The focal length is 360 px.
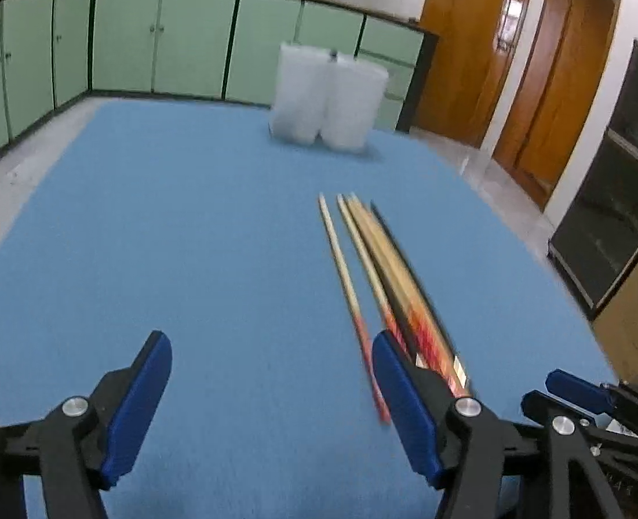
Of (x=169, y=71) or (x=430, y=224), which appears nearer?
(x=430, y=224)

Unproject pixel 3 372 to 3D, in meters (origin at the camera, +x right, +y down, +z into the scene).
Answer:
(-0.176, 0.068, 0.135)

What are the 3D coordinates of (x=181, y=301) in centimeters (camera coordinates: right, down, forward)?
(-8.9, 2.8, 21.8)

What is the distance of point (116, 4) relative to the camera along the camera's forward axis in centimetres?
146.8

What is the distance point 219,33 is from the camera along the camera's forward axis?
1.710 meters

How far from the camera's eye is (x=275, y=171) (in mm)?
385

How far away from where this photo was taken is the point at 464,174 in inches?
84.13

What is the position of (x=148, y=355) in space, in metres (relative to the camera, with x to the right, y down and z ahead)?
(-0.049, 0.029, 0.093)

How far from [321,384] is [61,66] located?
2168mm

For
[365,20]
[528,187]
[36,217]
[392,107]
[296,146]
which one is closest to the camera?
[36,217]

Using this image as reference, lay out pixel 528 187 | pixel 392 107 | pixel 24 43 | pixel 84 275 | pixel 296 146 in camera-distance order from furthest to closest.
pixel 528 187 → pixel 392 107 → pixel 24 43 → pixel 296 146 → pixel 84 275

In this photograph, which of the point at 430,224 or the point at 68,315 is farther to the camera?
the point at 430,224

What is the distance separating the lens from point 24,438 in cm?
5.5

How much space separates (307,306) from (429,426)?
0.174 m

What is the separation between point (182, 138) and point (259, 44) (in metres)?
1.765

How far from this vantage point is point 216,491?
0.448ft

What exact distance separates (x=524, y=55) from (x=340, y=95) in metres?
2.829

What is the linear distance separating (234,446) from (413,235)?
269mm

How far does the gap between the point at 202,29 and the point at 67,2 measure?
2.769ft

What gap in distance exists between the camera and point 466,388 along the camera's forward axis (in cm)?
21.7

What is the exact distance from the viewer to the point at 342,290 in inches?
10.53

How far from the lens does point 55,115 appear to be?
4.975 ft

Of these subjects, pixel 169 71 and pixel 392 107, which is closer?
pixel 169 71
